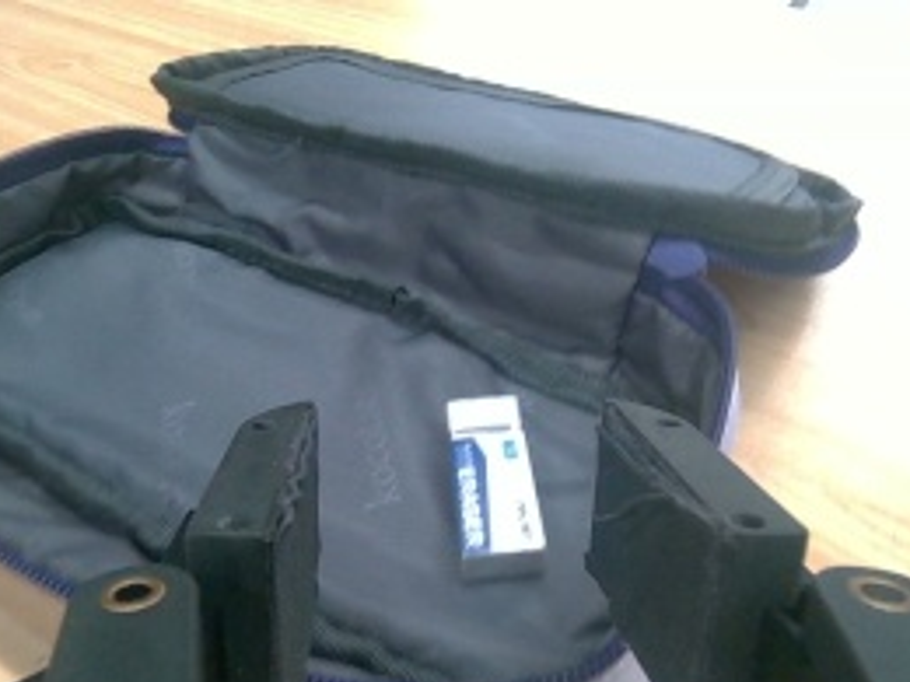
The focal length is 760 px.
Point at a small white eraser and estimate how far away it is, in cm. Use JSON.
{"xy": [502, 529], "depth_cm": 15.8}
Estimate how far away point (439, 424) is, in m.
0.190
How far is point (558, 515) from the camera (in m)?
0.170
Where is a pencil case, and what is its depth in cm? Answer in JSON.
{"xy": [404, 236], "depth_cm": 22.2}
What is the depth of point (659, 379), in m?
0.186
